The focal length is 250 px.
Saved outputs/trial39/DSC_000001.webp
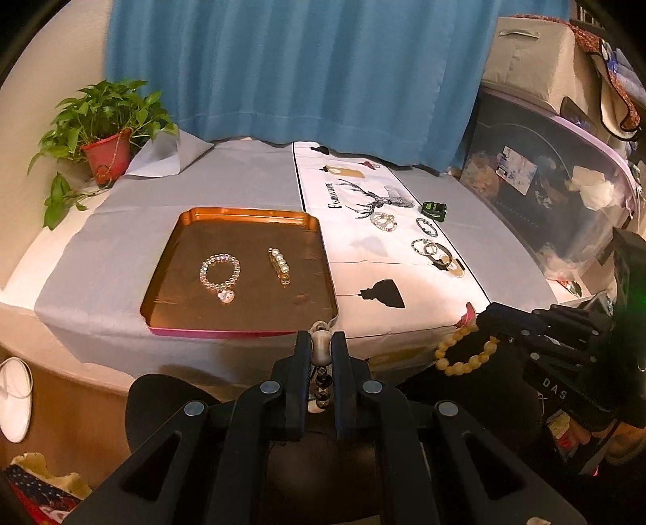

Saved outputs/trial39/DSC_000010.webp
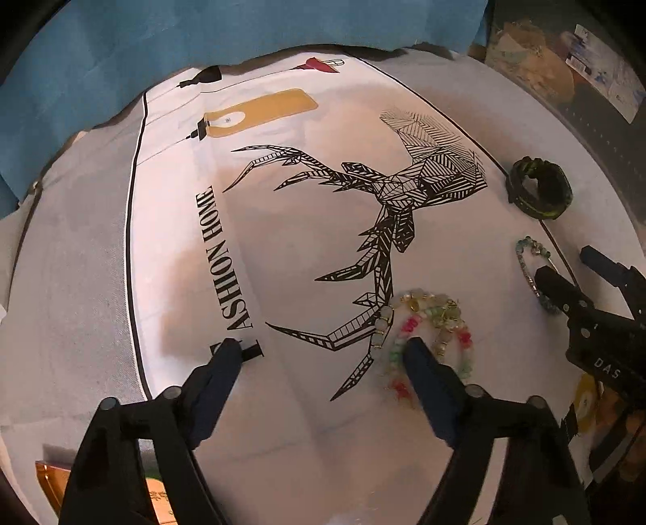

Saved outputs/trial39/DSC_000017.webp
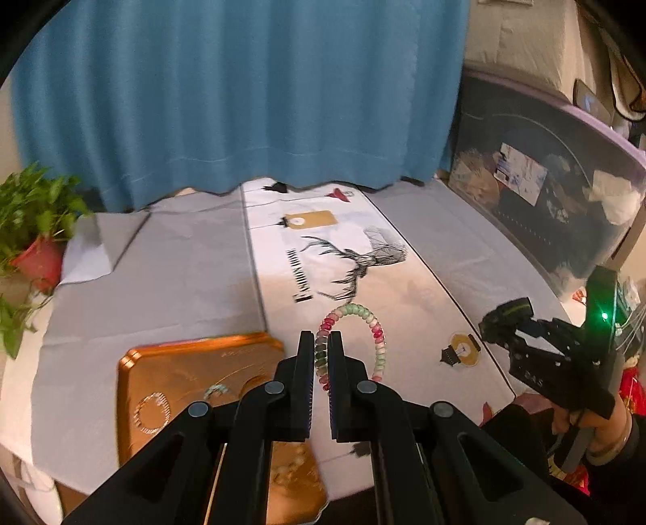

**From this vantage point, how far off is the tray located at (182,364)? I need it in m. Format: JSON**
{"estimate_m": 0.291}

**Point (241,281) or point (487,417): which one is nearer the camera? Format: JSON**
{"estimate": "point (487,417)"}

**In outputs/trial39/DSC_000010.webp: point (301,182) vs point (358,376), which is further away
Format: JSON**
{"estimate": "point (301,182)"}

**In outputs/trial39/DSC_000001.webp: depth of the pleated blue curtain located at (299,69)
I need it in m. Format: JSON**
{"estimate_m": 0.553}

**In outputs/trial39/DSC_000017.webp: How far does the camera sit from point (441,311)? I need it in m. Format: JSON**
{"estimate_m": 0.386}

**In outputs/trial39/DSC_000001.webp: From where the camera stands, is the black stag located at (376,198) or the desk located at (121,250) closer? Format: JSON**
{"estimate": "desk"}

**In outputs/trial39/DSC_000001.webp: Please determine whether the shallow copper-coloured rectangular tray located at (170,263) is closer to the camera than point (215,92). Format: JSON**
{"estimate": true}

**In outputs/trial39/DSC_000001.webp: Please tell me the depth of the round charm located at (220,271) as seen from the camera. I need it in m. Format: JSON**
{"estimate_m": 0.339}

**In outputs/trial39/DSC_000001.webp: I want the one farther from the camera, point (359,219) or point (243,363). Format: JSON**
{"estimate": "point (359,219)"}

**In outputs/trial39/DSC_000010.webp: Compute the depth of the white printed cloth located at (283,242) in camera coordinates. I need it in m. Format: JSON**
{"estimate_m": 0.145}

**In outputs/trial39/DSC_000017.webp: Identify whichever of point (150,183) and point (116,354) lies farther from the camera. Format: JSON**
{"estimate": "point (150,183)"}

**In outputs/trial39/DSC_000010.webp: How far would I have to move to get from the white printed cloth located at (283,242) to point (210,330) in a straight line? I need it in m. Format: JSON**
{"estimate_m": 0.065}

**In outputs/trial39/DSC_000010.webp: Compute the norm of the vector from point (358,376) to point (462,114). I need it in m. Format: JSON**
{"estimate_m": 0.290}

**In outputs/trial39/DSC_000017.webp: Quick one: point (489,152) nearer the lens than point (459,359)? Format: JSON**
{"estimate": false}

